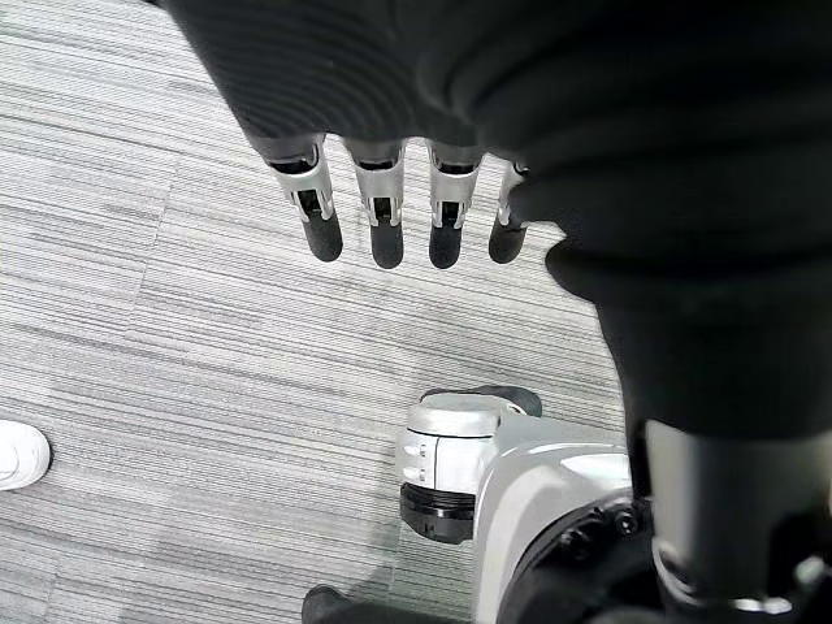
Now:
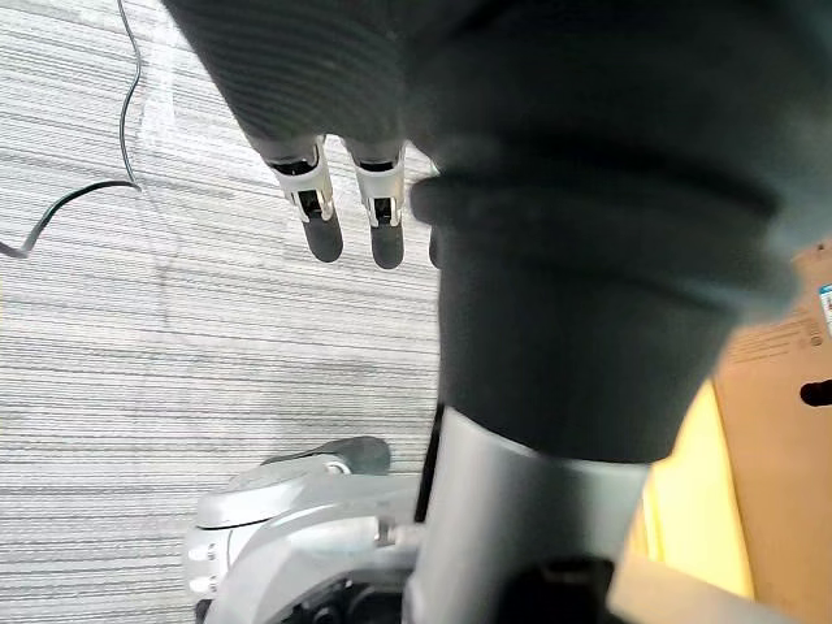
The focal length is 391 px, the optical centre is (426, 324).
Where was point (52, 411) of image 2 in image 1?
[279, 319]
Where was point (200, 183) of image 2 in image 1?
hidden
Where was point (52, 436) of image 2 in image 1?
[279, 339]
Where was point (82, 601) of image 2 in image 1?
[290, 467]
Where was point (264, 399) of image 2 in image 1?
[434, 336]
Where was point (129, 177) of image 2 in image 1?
hidden
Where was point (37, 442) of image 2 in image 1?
[268, 342]
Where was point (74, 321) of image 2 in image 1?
[297, 249]
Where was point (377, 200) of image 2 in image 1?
on the gripper
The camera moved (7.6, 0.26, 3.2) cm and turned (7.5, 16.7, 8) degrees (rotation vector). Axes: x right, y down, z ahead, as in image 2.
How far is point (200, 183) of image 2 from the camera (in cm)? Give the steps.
In image 1: hidden, so can't triangulate
Depth by eye ≈ 62.3 cm
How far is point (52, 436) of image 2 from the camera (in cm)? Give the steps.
In image 1: (279, 339)
Lens distortion: small
With the camera's turn undone = (279, 339) rotated by (-7.5, -16.7, -8) degrees = (132, 432)
Parallax in x = 132 − 52 = 80 px
Pixels from centre = 132 − 426 = -294 px
Depth = (focal length × move right − pixels from centre × move ahead) ÷ parallax = (391 × 7.6 − (-294) × 3.2) ÷ 80 = (2971.6 − (-940.8)) ÷ 80 = 3912.4 ÷ 80 = 48.9 cm
